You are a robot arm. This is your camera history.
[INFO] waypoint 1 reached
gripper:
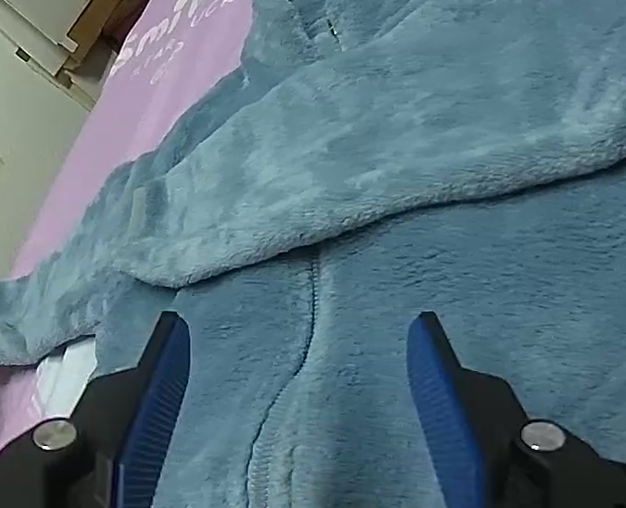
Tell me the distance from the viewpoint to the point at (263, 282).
24.3 cm
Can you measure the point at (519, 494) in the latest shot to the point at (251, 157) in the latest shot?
22.3 cm
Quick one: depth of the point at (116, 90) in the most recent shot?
63.6 cm
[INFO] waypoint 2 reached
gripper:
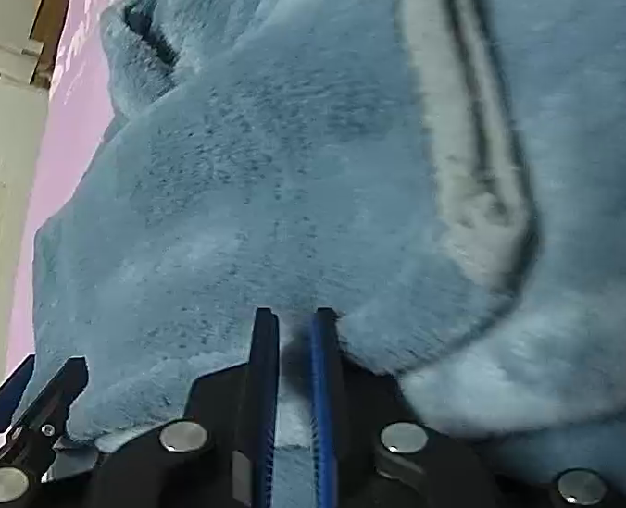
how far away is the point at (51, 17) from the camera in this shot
130.2 cm
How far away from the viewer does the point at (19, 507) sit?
6.4 cm
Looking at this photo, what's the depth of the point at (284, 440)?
12.7 cm
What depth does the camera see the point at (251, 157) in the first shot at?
27.3 cm
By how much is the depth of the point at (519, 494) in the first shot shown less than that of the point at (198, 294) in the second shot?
7.9 cm
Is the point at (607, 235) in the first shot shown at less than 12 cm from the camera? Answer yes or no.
No
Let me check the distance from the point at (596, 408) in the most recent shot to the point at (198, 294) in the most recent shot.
10.7 cm
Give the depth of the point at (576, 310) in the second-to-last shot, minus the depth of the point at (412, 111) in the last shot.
3.1 cm
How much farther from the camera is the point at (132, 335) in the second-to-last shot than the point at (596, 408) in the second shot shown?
21.0 cm
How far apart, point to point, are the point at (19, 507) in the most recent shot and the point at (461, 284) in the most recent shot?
7.7 cm
